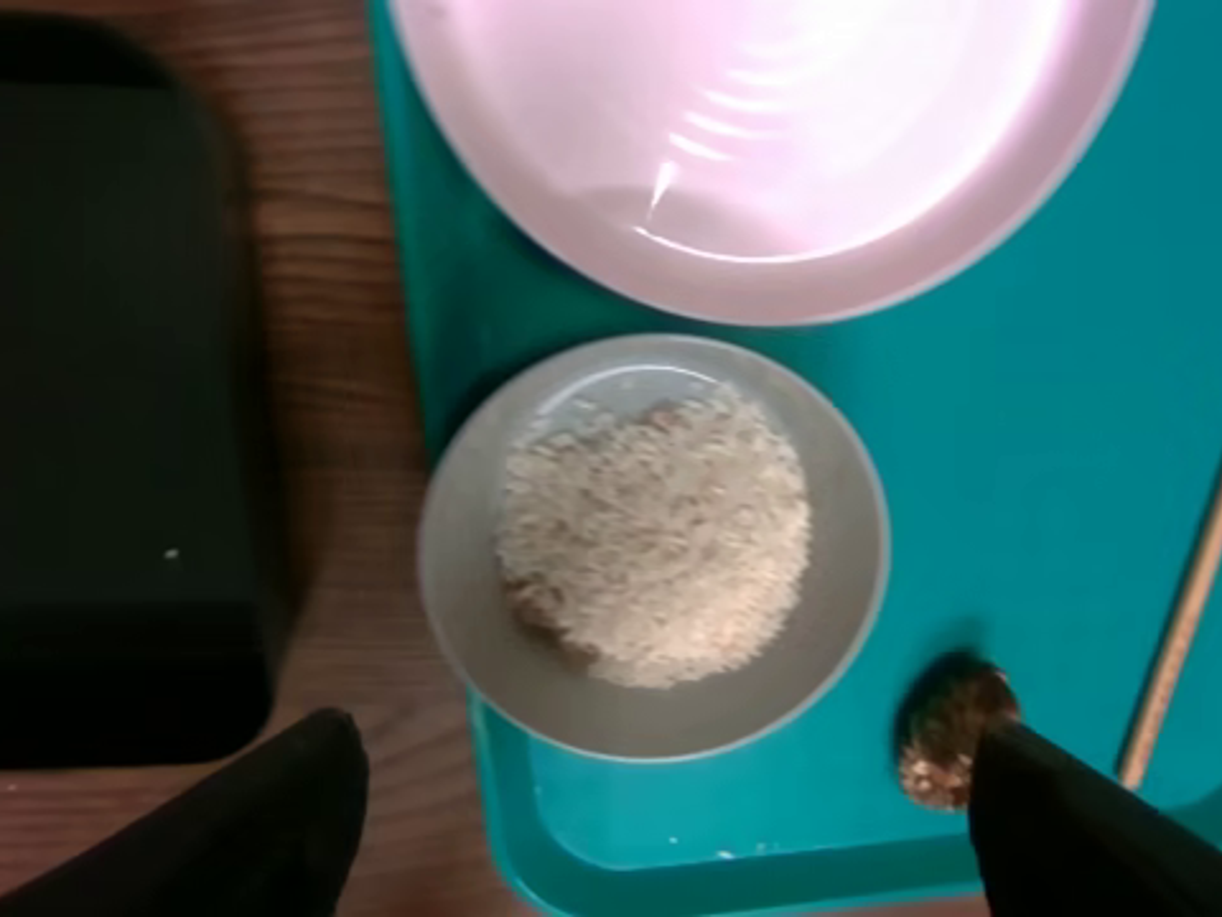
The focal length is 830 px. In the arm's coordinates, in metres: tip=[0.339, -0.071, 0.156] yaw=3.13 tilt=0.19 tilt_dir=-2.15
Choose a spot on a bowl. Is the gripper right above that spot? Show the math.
Bowl: pixel (627, 373)
Going straight down, the gripper lands at: (616, 422)
Gap right in the picture: about 0.004 m
Gap up in the picture: about 0.014 m
Picture right, in the arm's axes = (cos(yaw), sin(yaw)) = (cos(3.13), sin(3.13)) = (-1.000, 0.012)
Picture up, in the arm's axes = (-sin(yaw), cos(yaw)) = (-0.012, -1.000)
Move = gap right * picture right + gap up * picture up = 0.004 * (-1.000, 0.012) + 0.014 * (-0.012, -1.000) = (-0.004, -0.014) m
Goal = tip + move = (0.339, -0.071) + (-0.004, -0.014) = (0.335, -0.085) m
Length of the move = sqrt((-0.004)^2 + (-0.014)^2) = 0.015 m
Lined up (within 0.02 m)? 0.015 < 0.02, so yes
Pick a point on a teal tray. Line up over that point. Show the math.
Teal tray: pixel (1039, 390)
Going straight down, the gripper lands at: (616, 422)
Gap right in the picture: about 0.133 m
Gap up in the picture: about 0.007 m
Picture right, in the arm's axes = (cos(yaw), sin(yaw)) = (cos(3.13), sin(3.13)) = (-1.000, 0.012)
Picture up, in the arm's axes = (-sin(yaw), cos(yaw)) = (-0.012, -1.000)
Move = gap right * picture right + gap up * picture up = 0.133 * (-1.000, 0.012) + 0.007 * (-0.012, -1.000) = (-0.133, -0.005) m
Goal = tip + move = (0.339, -0.071) + (-0.133, -0.005) = (0.206, -0.076) m
Length of the move = sqrt((-0.133)^2 + (-0.005)^2) = 0.133 m
Lined up already (within 0.02 m)? 0.133 >= 0.02, so no
